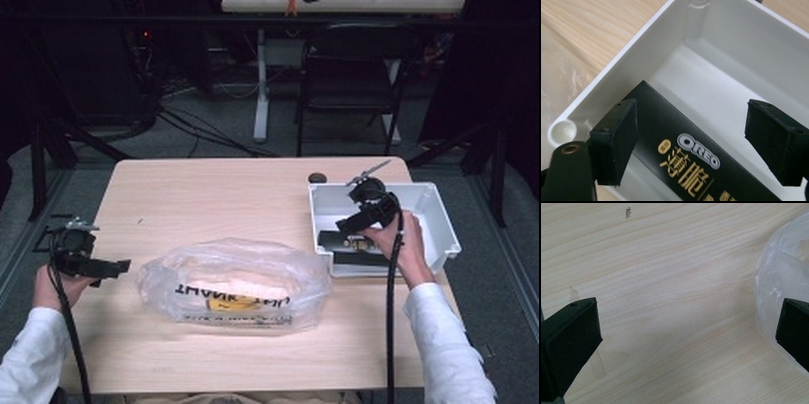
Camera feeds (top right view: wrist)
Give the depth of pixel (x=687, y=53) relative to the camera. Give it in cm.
Around 23.4 centimeters
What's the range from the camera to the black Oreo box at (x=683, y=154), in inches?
Around 6.2 inches
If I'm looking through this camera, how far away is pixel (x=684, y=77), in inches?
Around 8.9 inches
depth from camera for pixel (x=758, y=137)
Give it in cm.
Around 9.1 centimeters
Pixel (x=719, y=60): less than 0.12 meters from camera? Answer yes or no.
No
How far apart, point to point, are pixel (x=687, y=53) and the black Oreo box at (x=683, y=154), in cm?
Around 13.1 centimeters
